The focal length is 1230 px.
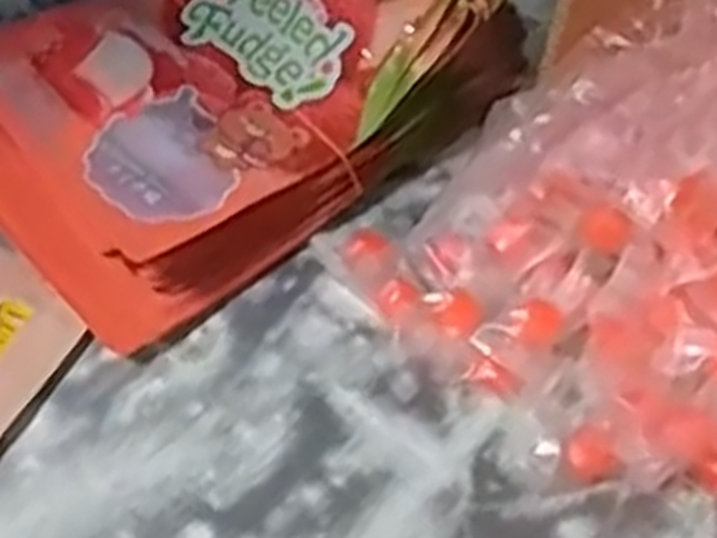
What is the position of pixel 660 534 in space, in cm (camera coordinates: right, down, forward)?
(11.9, 10.5, 51.8)

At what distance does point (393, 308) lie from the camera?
0.553m

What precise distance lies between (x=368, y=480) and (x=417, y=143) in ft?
0.570

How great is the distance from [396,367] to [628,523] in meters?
0.113

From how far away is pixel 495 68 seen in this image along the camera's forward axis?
60.6 cm

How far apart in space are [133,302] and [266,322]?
0.064 metres

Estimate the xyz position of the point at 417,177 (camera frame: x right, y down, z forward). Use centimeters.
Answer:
(2.9, -4.6, 61.8)

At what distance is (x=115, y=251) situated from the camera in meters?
0.522

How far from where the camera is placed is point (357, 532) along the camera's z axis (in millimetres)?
504

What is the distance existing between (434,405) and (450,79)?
0.513ft

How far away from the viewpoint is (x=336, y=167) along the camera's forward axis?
57.7 cm

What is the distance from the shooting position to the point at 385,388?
1.785ft

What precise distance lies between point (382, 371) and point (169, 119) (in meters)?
0.153

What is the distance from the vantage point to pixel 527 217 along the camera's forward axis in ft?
1.865

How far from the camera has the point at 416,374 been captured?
0.549m

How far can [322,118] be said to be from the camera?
1.926ft

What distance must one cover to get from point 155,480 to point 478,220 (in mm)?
189

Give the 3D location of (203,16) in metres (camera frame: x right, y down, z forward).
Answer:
(-0.080, -0.131, 0.624)
